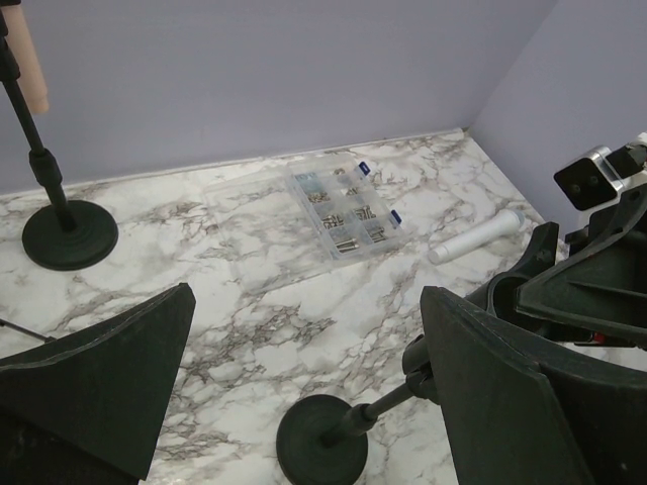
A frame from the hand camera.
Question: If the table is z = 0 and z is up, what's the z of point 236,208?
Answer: 0.0 inches.

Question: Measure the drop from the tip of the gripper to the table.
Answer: 14.6 inches.

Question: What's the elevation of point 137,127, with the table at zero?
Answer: 3.4 inches.

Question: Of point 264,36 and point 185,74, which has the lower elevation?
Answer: Point 185,74.

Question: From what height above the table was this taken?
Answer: 19.7 inches.

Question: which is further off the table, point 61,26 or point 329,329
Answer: Point 61,26.

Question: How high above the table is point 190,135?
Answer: 2.4 inches.

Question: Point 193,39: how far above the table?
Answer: 8.5 inches.

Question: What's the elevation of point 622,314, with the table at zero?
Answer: 13.4 inches.

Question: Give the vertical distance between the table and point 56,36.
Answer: 8.6 inches.

